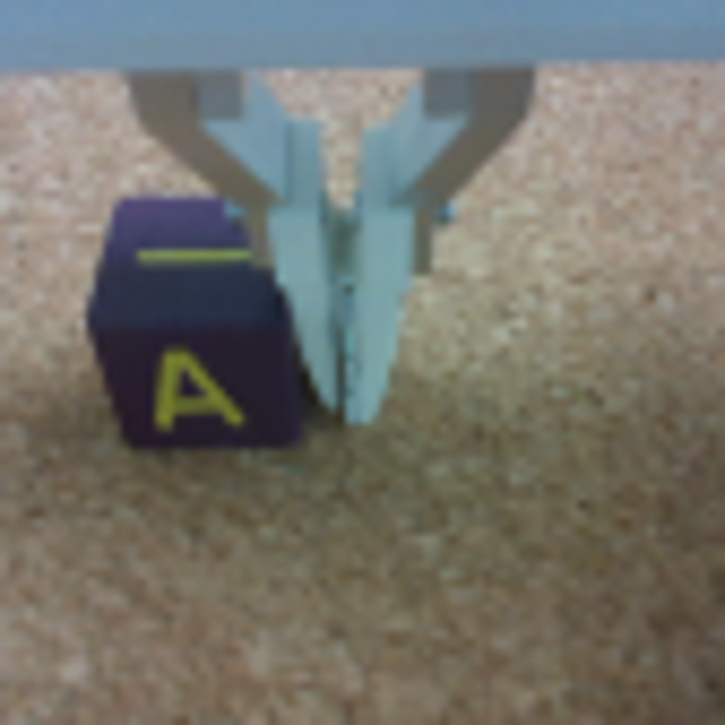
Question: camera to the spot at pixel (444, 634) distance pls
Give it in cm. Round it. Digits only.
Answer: 15

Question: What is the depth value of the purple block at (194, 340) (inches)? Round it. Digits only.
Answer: 6

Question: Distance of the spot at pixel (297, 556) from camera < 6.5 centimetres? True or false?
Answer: False

